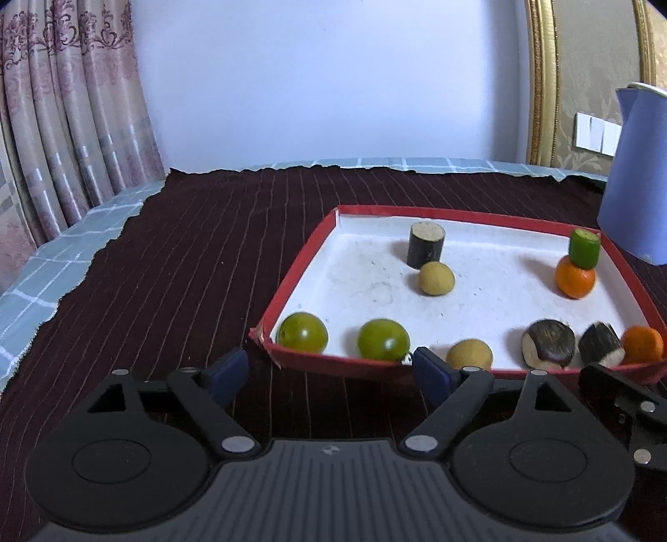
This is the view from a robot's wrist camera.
From where the picture was taken, the red-rimmed tray at [292, 274] is about 0.241 m away.
The red-rimmed tray at [292, 274] and the spot at [366, 418] are 0.121 m apart.
Taking depth into account, the spot at [279, 271] and the spot at [223, 329] are 0.084 m apart.
The spot at [74, 331] has a depth from the camera of 0.248 m.
Comparing the spot at [366, 418] and the spot at [308, 101], the more distant object is the spot at [308, 101].
The spot at [420, 513] appears at a camera distance of 0.039 m.
